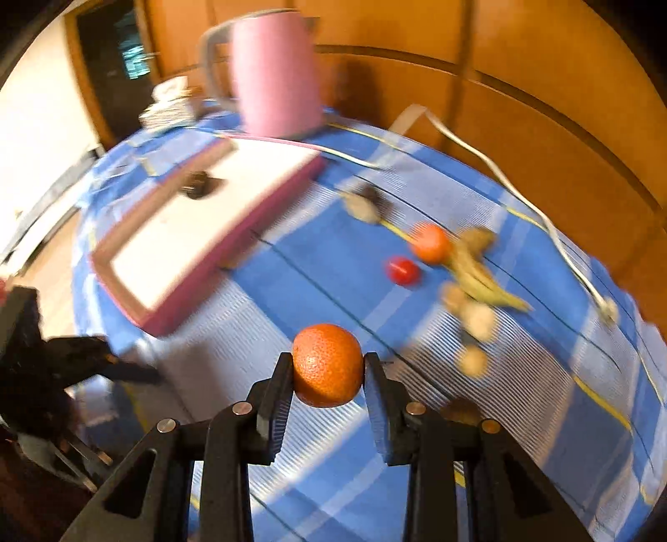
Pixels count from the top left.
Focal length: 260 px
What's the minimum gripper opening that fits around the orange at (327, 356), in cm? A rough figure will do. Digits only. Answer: 3
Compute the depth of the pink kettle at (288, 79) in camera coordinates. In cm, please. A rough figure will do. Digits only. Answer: 28
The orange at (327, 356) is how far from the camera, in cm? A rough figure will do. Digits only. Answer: 10
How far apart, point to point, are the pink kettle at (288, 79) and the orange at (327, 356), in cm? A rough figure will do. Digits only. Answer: 39
